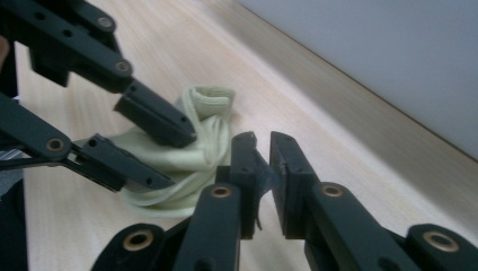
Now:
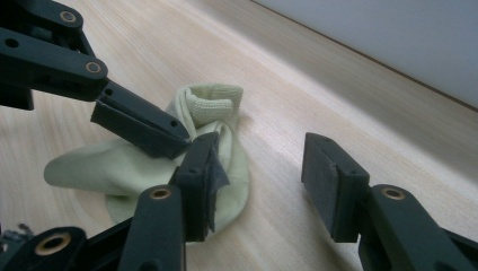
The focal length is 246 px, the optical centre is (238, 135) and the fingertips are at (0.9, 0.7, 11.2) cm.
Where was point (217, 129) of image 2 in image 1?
[216, 121]
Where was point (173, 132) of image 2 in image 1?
[182, 127]
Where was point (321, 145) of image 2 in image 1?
[281, 143]
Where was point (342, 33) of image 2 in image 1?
[329, 54]
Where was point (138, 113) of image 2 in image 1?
[155, 108]
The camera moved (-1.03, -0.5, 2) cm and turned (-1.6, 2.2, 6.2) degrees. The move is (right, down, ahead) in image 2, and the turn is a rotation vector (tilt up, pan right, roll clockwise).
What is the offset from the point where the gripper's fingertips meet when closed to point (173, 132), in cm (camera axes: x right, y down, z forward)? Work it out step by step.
Same point in image 1: (182, 127)
Lens distortion: too large to triangulate
Depth by eye: about 9.1 cm
Right of the camera = (x - centre x) * depth / focal length = (173 - 238) * 9.1 / 246 = -2.4 cm
Down from the camera = (y - centre y) * depth / focal length = (132 - 135) * 9.1 / 246 = -0.1 cm
From the fingertips = (right, down, depth) - fingertips = (-2.4, -0.1, 9.1) - (0.9, 0.7, 11.2) = (-3.3, -0.8, -2.1) cm
Is that point where the fingertips would close? maybe
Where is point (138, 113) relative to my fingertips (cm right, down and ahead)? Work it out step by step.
Same point in image 1: (155, 108)
Lens distortion: small
With the camera's turn undone = (155, 108) rotated by (1.6, -2.2, -6.2) degrees = (141, 110)
Parallax in x = 141 - 138 = 3 px, too small to triangulate
Depth by eye: about 8.8 cm
Right of the camera = (x - centre x) * depth / focal length = (138 - 238) * 8.8 / 246 = -3.6 cm
Down from the camera = (y - centre y) * depth / focal length = (113 - 135) * 8.8 / 246 = -0.8 cm
From the fingertips = (right, down, depth) - fingertips = (-3.6, -0.8, 8.8) - (0.9, 0.7, 11.2) = (-4.5, -1.5, -2.4) cm
Is that point where the fingertips would close? no
